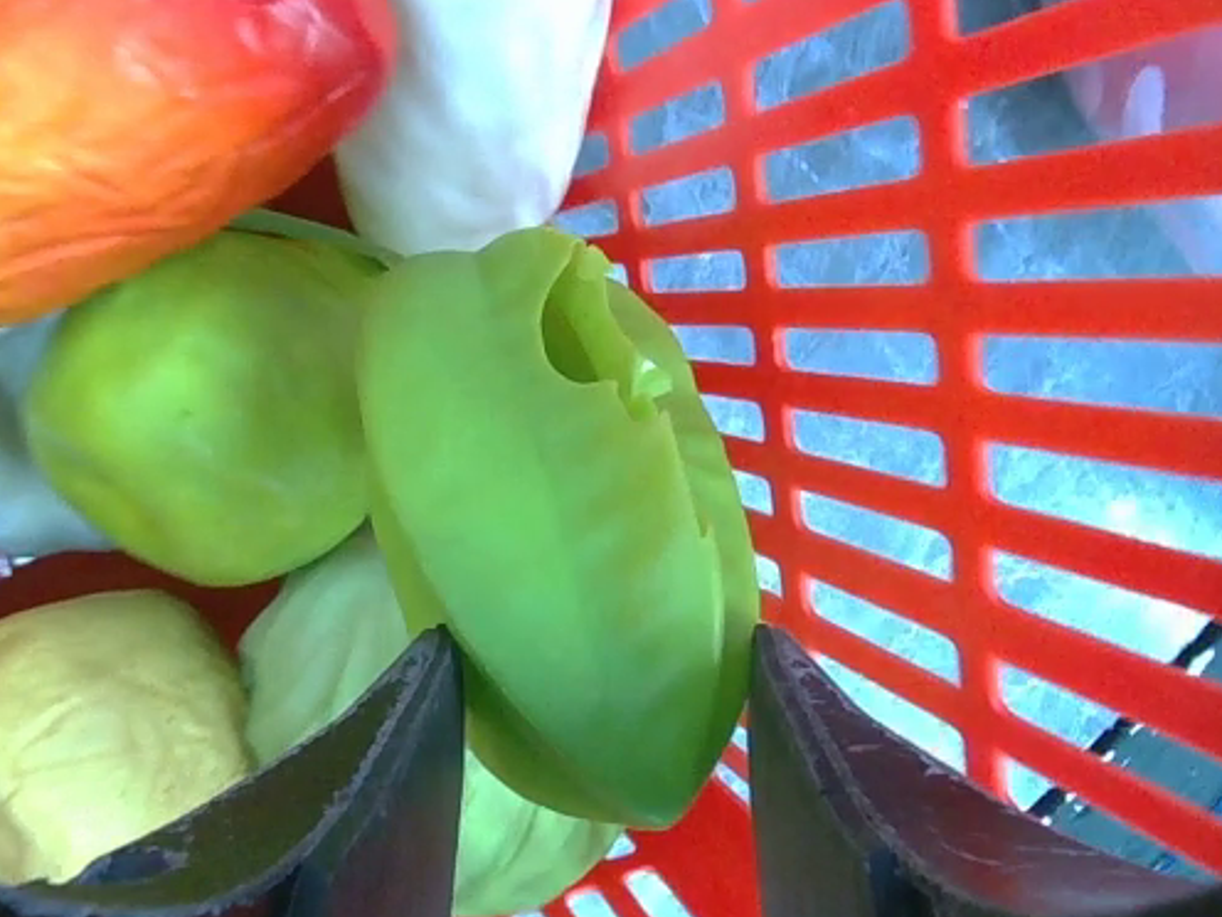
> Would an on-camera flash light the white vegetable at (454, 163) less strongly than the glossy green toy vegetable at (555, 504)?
Yes.
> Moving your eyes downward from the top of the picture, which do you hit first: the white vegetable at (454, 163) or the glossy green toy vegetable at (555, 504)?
The white vegetable.
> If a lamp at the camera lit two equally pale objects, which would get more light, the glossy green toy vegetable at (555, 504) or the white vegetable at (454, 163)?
The glossy green toy vegetable.
